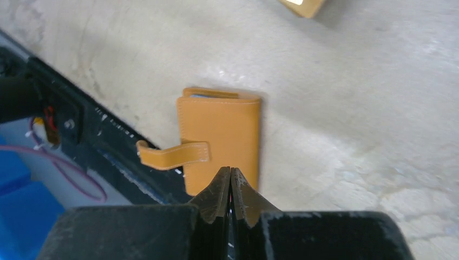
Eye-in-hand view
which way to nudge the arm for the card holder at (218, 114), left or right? left
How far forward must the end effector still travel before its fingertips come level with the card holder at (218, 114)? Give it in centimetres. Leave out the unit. 6.9
